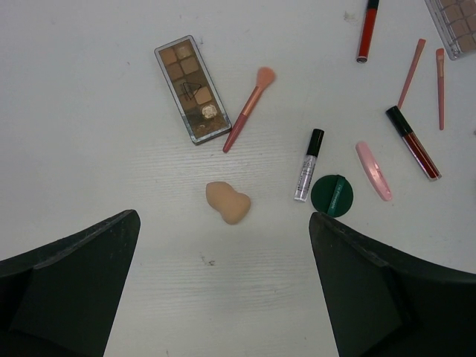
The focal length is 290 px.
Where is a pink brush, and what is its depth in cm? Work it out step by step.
Pixel: (249, 108)
Endpoints: (228, 151), (269, 68)
Apparent size = √((269 − 228)² + (151 − 68)²) = 93 px
Real size ≈ 11.5 cm
Depth = focal length × real size / apparent size = 290 × 11.5 / 93 = 35.9 cm
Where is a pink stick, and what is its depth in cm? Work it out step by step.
Pixel: (372, 170)
Endpoints: (358, 142), (388, 201)
Apparent size = √((388 − 358)² + (201 − 142)²) = 66 px
Real size ≈ 8.0 cm
Depth = focal length × real size / apparent size = 290 × 8.0 / 66 = 35.2 cm
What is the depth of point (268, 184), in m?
0.354
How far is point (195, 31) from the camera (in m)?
0.367
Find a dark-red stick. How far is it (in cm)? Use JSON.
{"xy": [413, 141], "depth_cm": 35.0}
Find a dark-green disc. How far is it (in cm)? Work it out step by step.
Pixel: (332, 195)
Endpoints: (310, 196), (352, 196)
Apparent size = 352 − 310 = 42 px
Real size ≈ 5.2 cm
Depth = focal length × real size / apparent size = 290 × 5.2 / 42 = 35.9 cm
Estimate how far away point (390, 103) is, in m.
0.361
